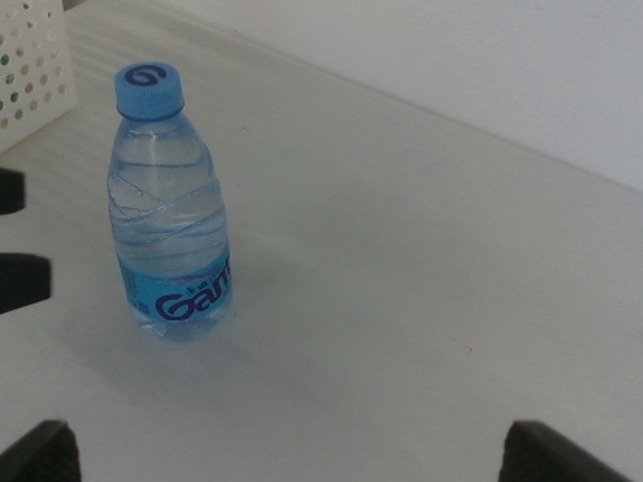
Q: How far would the fingers have to move in a straight line to touch the bottle in cm?
A: 25.2
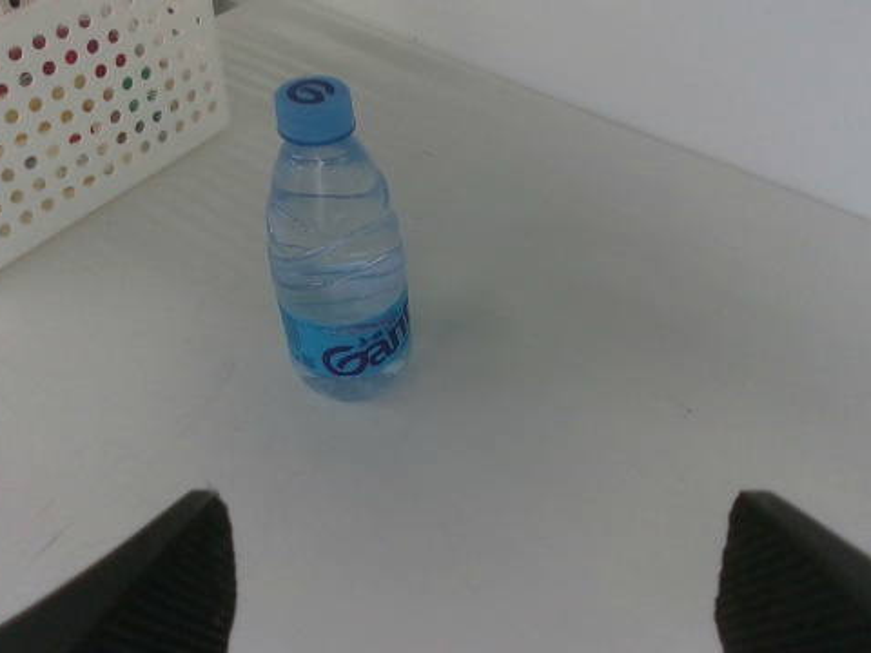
Q: How far would the fingers have to move in a straight line to touch the bottle in cm?
A: 25.1
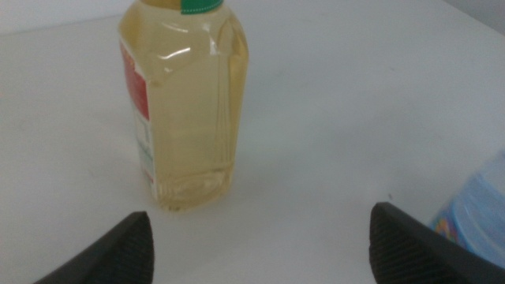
Q: How far would the fingers have to move in a straight line to touch the yellow bottle at [185, 102] in cm?
A: 9.7
